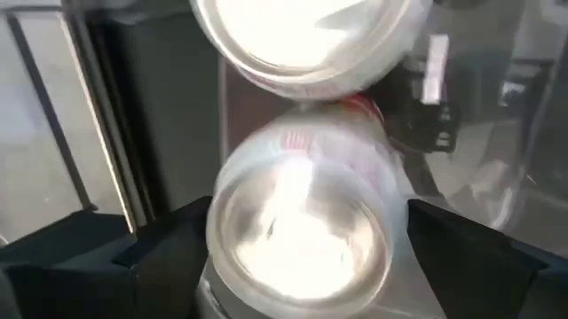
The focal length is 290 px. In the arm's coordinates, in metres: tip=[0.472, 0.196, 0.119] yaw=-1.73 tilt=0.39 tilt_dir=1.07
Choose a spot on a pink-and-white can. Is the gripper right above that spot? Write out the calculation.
Pink-and-white can: at (302, 234)
Spot straight below the gripper: (313, 211)
Gap right in the picture ≈ 0.004 m
Gap up in the picture ≈ 0.005 m, ignoring height (the point only appears below the landing spot because of the viewpoint)
Picture right, in the arm's axes = (cos(yaw), sin(yaw)) = (cos(-1.73), sin(-1.73)) = (-0.159, -0.987)
Picture up, in the arm's axes = (-sin(yaw), cos(yaw)) = (0.987, -0.159)
Move = gap right × picture right + gap up × picture up = 0.004 × (-0.159, -0.987) + 0.005 × (0.987, -0.159) = (0.004, -0.005) m
Goal = tip + move = (0.472, 0.196) + (0.004, -0.005) = (0.476, 0.191) m
Length of the move = √(0.004² + (-0.005)²) = 0.006 m
Lined up (within 0.02 m)? 0.006 < 0.02, so yes
